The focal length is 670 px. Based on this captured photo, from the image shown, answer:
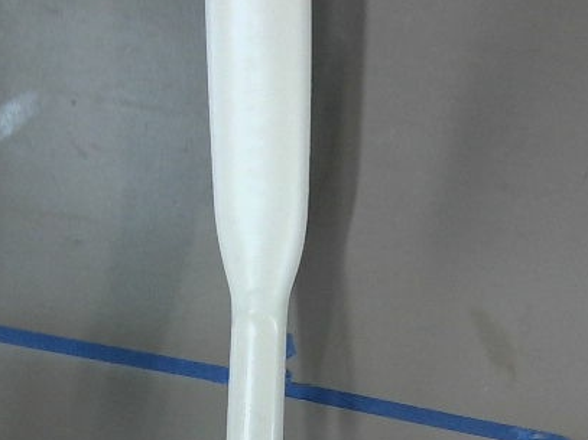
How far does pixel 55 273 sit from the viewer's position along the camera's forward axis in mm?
322

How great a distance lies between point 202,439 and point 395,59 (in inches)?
8.36

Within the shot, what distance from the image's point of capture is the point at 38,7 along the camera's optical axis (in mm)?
285

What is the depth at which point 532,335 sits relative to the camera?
31.7 centimetres

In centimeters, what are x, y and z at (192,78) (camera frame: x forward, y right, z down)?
(29.0, -4.3, -6.0)

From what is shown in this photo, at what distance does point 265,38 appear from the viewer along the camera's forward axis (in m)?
0.227

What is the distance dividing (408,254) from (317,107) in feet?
0.259

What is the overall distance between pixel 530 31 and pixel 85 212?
0.208m

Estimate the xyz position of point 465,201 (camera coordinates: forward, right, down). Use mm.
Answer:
(299, 76, -8)

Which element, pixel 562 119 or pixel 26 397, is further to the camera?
pixel 26 397

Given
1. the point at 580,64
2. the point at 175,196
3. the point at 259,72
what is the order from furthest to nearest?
the point at 175,196 > the point at 580,64 > the point at 259,72

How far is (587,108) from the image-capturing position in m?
0.284

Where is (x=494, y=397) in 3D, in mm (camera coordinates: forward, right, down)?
(329, 100, 89)

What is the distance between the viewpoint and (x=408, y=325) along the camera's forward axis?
12.58 inches

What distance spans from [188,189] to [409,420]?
0.160 m

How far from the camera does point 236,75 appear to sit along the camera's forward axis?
234 millimetres

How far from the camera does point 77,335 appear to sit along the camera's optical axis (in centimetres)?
33.2

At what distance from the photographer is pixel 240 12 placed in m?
0.227

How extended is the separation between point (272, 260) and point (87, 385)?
15.2 centimetres

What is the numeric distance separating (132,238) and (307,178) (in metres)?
0.109

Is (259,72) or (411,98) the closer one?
(259,72)

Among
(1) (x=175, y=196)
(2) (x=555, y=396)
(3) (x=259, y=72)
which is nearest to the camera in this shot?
(3) (x=259, y=72)

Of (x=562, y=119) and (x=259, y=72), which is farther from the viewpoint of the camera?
(x=562, y=119)
